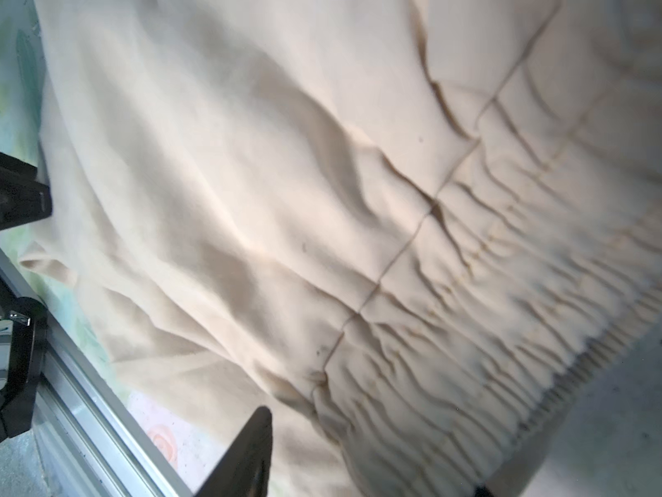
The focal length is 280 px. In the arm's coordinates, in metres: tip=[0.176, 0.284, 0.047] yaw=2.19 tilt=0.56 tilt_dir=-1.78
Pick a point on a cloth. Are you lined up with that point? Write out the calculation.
Cloth: at (416, 131)
Spot straight below the gripper: (341, 405)
Offset right in the picture ≈ 0.027 m
Offset up in the picture ≈ 0.085 m
Picture right, in the arm's axes = (cos(yaw), sin(yaw)) = (cos(2.19), sin(2.19)) = (-0.580, 0.814)
Picture up, in the arm's axes = (-sin(yaw), cos(yaw)) = (-0.814, -0.580)
Move = offset right * picture right + offset up * picture up = 0.027 * (-0.580, 0.814) + 0.085 * (-0.814, -0.580) = (-0.085, -0.027) m
New position = tip + move = (0.176, 0.284) + (-0.085, -0.027) = (0.091, 0.257) m
Length of the move = sqrt((-0.085)^2 + (-0.027)^2) = 0.089 m
Lined up (within 0.02 m)? 0.089 >= 0.02, so no
